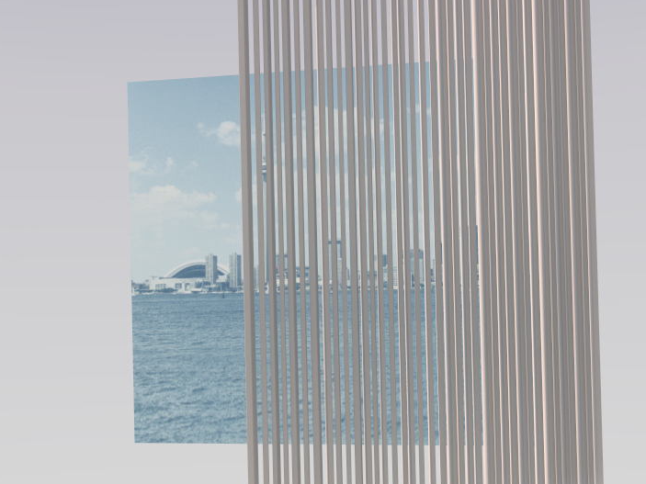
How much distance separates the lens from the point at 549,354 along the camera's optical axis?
2374 millimetres

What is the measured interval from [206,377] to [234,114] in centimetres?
1056

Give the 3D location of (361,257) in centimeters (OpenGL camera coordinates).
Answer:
(10, -4, -216)

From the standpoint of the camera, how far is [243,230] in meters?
2.02

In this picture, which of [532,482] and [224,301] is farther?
[224,301]

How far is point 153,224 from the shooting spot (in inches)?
1288

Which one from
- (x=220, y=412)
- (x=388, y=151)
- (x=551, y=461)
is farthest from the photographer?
(x=220, y=412)

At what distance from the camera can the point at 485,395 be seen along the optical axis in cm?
231

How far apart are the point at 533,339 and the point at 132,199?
104ft

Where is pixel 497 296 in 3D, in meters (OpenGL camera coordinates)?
(0.50, -0.16, -2.38)

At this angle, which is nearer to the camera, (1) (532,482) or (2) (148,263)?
(1) (532,482)

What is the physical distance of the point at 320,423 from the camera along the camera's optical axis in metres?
2.09

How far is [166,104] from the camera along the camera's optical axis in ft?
108

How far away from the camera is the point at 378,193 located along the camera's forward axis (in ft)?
7.15

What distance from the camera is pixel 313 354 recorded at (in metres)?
2.07

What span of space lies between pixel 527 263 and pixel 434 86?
565 mm

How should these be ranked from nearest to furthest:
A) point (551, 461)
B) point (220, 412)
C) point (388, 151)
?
point (388, 151) → point (551, 461) → point (220, 412)

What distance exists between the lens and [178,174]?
32748 mm

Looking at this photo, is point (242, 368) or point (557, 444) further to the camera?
point (242, 368)

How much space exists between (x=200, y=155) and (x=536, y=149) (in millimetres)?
30906

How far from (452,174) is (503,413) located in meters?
0.69

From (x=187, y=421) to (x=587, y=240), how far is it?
3109cm

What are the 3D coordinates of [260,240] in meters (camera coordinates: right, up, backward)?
(-0.16, 0.00, -2.03)
